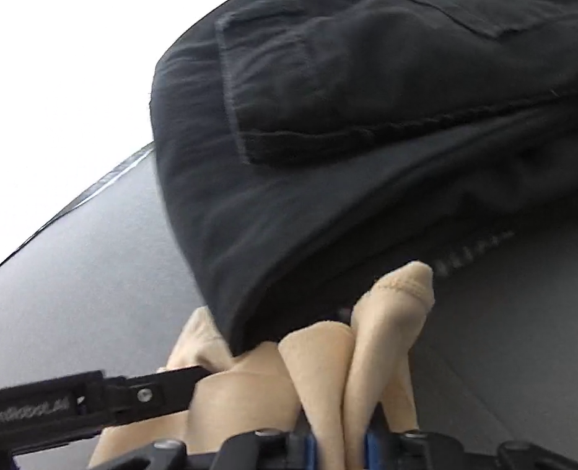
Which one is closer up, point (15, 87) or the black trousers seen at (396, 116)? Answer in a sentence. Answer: In the comparison between point (15, 87) and the black trousers seen at (396, 116), the closer to the camera is the black trousers seen at (396, 116).
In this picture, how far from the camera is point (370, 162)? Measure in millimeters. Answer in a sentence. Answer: Point (370, 162) has a depth from the camera of 210 mm.
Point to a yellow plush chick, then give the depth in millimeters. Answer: I don't see a yellow plush chick.
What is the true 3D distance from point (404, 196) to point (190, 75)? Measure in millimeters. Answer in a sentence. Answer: In the real scene, point (404, 196) and point (190, 75) are separated by 198 mm, point to point.
